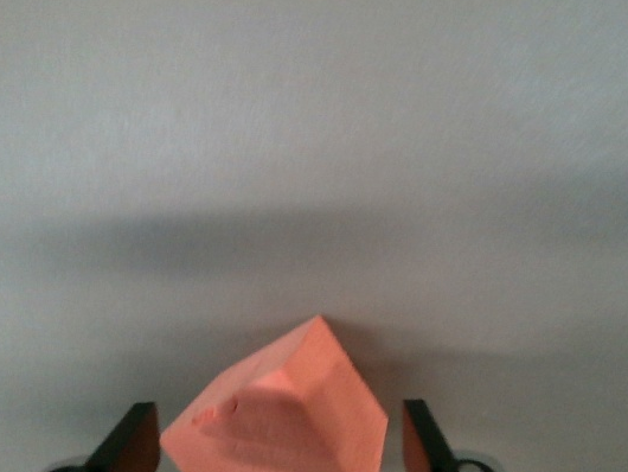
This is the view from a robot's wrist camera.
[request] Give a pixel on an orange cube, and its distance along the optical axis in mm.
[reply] x=283, y=439, 150 mm
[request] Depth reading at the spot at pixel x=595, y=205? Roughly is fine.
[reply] ~187 mm
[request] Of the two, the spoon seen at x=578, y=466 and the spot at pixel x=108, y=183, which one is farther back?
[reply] spoon not found
